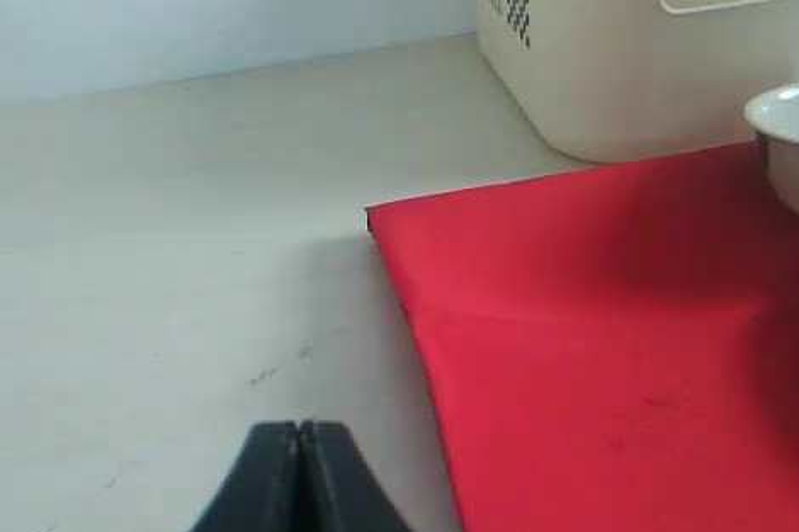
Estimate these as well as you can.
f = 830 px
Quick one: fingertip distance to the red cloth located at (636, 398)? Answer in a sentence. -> The gap is 24.3 cm.
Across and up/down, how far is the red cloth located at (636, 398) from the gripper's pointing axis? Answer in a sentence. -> You'd move 12.9 cm to the right and 9.2 cm down.
